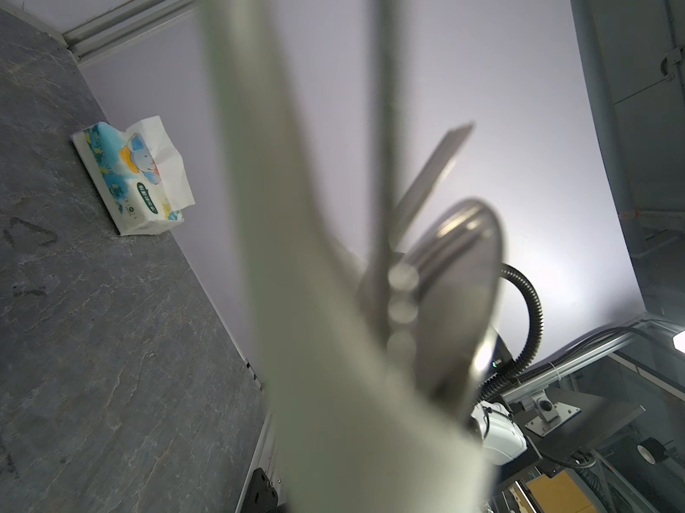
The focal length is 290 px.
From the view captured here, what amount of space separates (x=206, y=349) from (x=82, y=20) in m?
0.573

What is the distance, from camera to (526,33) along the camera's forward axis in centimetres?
57.9

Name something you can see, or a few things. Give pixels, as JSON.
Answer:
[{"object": "spoon bowl", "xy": [456, 311]}, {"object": "flat blade", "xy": [433, 172]}]

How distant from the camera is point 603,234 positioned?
0.663 metres

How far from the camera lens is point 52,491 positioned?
0.257 m

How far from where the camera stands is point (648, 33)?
5.998 ft

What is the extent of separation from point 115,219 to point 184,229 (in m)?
0.174

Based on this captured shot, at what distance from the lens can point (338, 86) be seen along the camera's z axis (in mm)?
593

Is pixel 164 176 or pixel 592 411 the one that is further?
pixel 592 411

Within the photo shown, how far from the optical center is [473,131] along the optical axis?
61.3cm

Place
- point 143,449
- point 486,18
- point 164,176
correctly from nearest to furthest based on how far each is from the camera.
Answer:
point 143,449 → point 164,176 → point 486,18

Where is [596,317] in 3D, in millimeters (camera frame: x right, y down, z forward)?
(659, 149, 700)

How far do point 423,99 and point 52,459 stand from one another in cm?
71.4

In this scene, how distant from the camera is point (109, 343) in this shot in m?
0.356

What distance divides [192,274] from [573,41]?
916 mm

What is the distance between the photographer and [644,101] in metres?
1.920

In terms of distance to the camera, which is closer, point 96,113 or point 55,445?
point 55,445

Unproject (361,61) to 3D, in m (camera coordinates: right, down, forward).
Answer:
(0.042, -0.373, 0.583)
